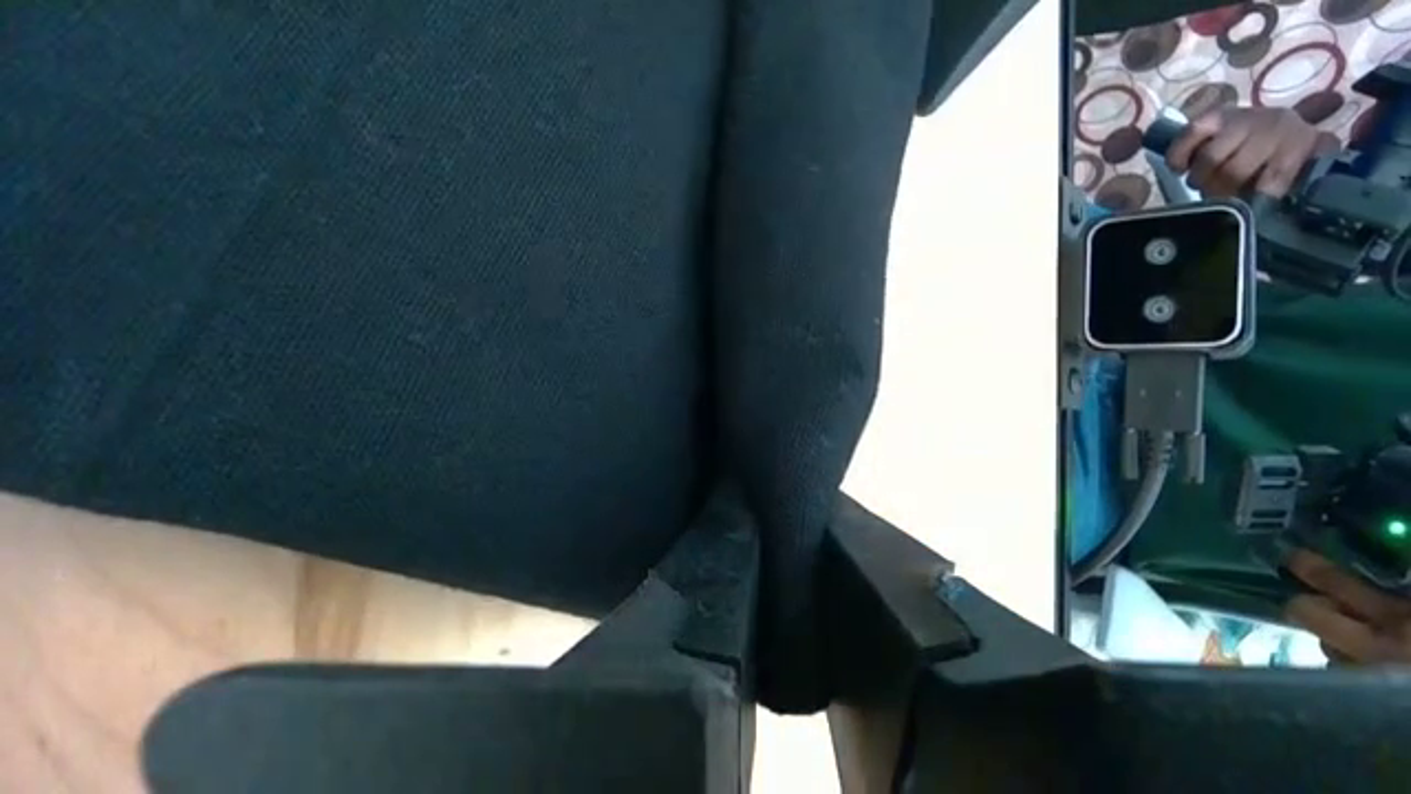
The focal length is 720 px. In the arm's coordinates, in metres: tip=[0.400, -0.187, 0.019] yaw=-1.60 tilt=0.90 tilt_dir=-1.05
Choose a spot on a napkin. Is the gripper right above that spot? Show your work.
Napkin: pixel (777, 497)
Where the gripper would land: (696, 522)
Gap right in the image ≈ -0.012 m, after correcting for the viewing angle (in raw pixels, the point is right of the landing spot)
Gap up in the image ≈ 0.006 m
Image right, in the arm's axes = (cos(yaw), sin(yaw)) = (cos(-1.60), sin(-1.60)) = (-0.029, -1.000)
Image up, in the arm's axes = (-sin(yaw), cos(yaw)) = (1.000, -0.029)
Move = gap right × image right + gap up × image up = -0.012 × (-0.029, -1.000) + 0.006 × (1.000, -0.029) = (0.006, 0.012) m
New position = tip + move = (0.400, -0.187) + (0.006, 0.012) = (0.406, -0.175) m
Distance to move = √(0.006² + 0.012²) = 0.013 m
Lined up (within 0.02 m)? 0.013 < 0.02, so yes
